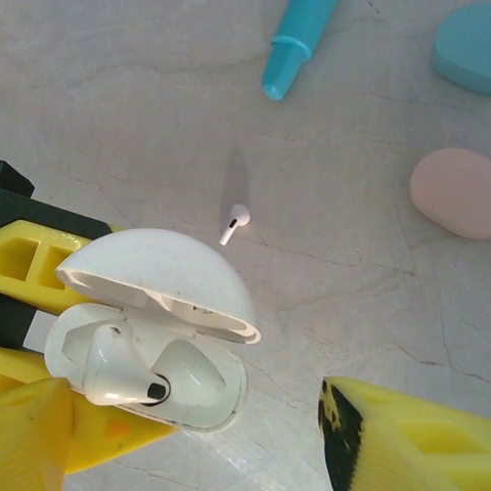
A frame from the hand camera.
[request] Which vertical line of a 3x3 composition grid lies closer to the light blue oval case at (477,48): left or right?
A) left B) right
[reply] B) right
[request] If an object at the centre and the earbud at (118,377) were listed from right to left, would the earbud at (118,377) be listed before or after the centre object?
A) after B) before
[reply] A) after
[request] If you had to point to where the earbud at (118,377) is, would you point right or left of centre?
A) right B) left
[reply] B) left
